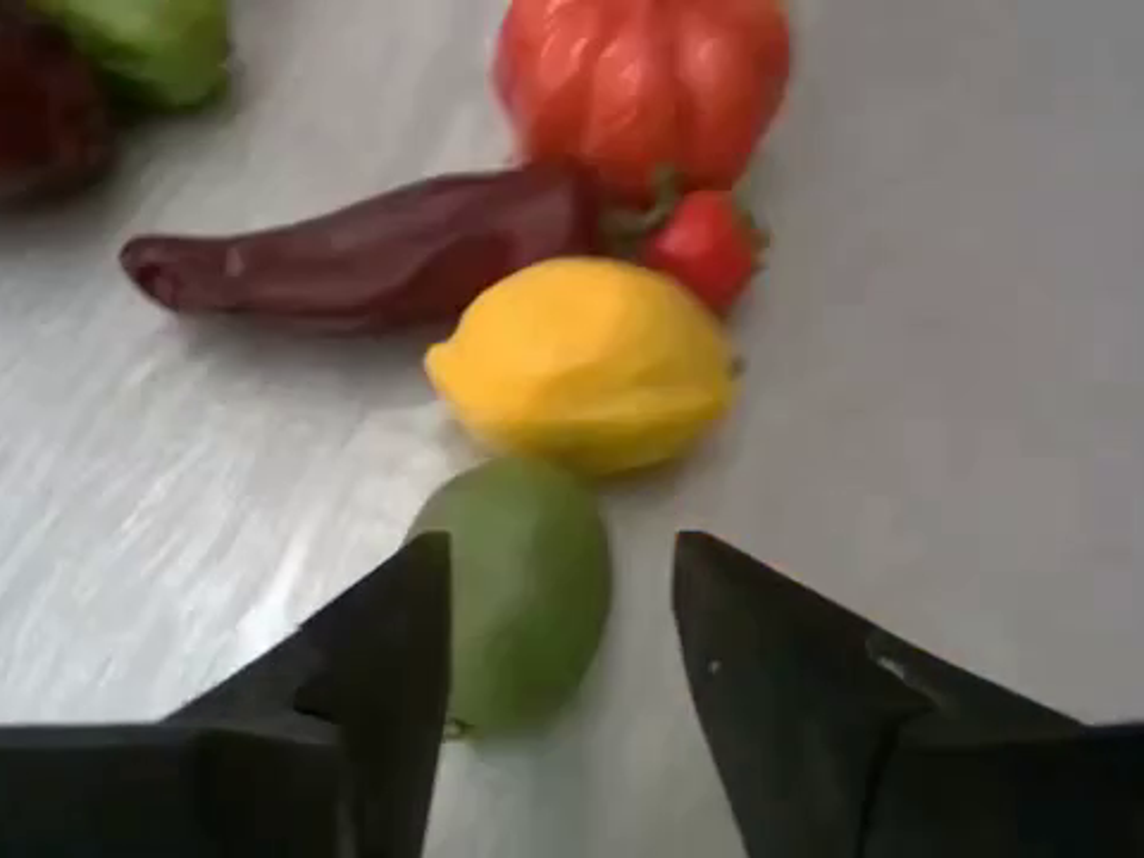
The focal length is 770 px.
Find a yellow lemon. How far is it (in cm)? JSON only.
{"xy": [582, 365], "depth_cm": 16.7}
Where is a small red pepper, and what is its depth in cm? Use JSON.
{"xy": [704, 246], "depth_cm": 19.5}
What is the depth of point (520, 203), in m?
0.196
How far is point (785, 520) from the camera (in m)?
0.197
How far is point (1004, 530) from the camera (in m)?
0.195
